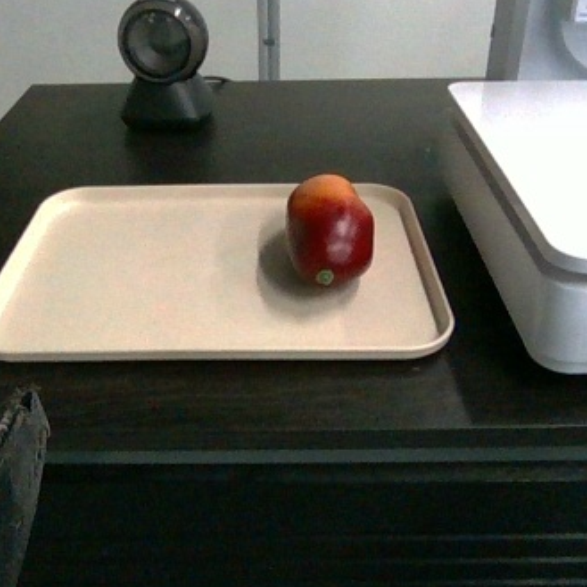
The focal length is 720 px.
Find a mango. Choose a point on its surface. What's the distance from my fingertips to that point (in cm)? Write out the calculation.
Where the fingertips would meet: pixel (332, 410), depth ≈ 10.0 cm
Mango: pixel (327, 229), depth ≈ 46.6 cm
Forward = object depth - fingertip depth = 46.6 - 10.0 = 36.6 cm
Right of the fingertips ≈ 2.8 cm
Down from the fingertips ≈ -3.5 cm
Total distance = √(forward² + right² + down²) = √(36.6² + 2.8² + (-3.5)²) = 36.9 cm
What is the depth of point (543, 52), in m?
0.664
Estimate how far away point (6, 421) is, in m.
0.089
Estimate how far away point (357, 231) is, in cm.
47.2
